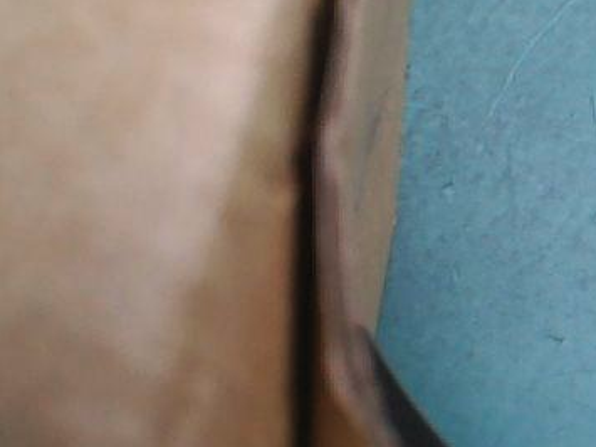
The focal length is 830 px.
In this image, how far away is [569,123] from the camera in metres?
0.239

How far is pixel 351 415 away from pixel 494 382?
0.144 meters

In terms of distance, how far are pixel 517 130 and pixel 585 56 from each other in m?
0.030

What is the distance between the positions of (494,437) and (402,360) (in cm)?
3.1

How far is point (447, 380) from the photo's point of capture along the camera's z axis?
229 millimetres

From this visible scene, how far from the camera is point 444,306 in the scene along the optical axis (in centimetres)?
23.2

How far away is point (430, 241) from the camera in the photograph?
0.236 m

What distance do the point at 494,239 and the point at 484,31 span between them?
0.206ft

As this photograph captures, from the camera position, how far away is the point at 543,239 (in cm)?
23.4

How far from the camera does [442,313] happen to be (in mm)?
232

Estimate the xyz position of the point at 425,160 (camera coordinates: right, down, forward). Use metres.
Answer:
(0.037, -0.018, 0.240)

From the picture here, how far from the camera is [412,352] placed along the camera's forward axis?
23.1 centimetres

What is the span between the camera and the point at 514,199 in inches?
9.31

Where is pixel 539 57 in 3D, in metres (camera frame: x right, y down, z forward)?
(0.071, -0.049, 0.243)

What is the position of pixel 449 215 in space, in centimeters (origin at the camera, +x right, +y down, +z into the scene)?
(4.3, -0.2, 23.7)

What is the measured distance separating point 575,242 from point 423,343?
0.051 m

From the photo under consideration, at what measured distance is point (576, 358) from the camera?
22.7 cm
